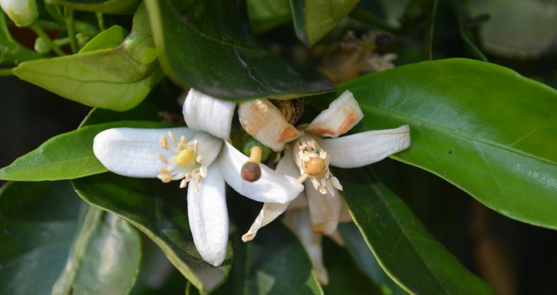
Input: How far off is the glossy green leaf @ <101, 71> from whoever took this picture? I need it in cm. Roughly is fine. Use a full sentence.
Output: The glossy green leaf @ <101, 71> lies at roughly 15 cm from the camera.
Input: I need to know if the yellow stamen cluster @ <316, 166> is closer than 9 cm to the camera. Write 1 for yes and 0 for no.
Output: 0
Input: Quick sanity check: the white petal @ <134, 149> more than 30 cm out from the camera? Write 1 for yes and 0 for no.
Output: 0
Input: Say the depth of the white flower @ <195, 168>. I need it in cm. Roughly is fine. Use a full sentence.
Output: The depth at the white flower @ <195, 168> is 16 cm.
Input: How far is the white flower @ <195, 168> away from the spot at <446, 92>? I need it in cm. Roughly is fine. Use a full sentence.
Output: The real-world distance between the white flower @ <195, 168> and the spot at <446, 92> is approximately 5 cm.
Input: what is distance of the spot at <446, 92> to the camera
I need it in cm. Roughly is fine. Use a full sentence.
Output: The camera is separated from the spot at <446, 92> by 16 cm.
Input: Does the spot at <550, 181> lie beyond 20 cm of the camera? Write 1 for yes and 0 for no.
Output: 0
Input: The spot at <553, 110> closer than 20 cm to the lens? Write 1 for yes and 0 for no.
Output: 1
